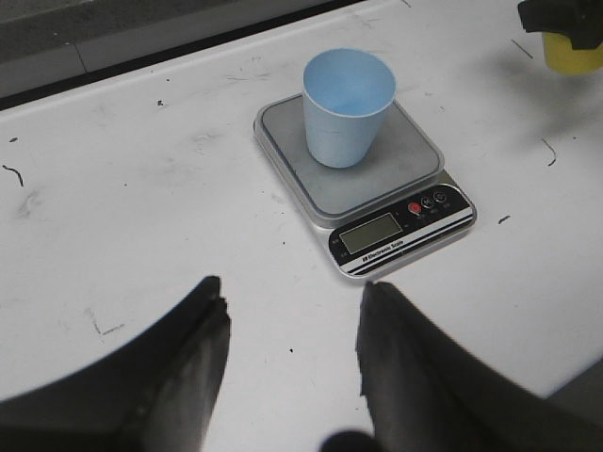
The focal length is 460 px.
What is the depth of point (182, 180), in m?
0.453
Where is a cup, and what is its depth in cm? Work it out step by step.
Position in the image: (349, 84)
Edges: (349, 48), (349, 166)
Size in the image = 166 − 48 = 118 px
Physical size ≈ 9.9 cm
Distance = focal length × physical size ÷ size in the image = 460 × 9.9 ÷ 118 = 38.6 cm
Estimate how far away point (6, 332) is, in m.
0.365
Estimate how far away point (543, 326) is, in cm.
39.3
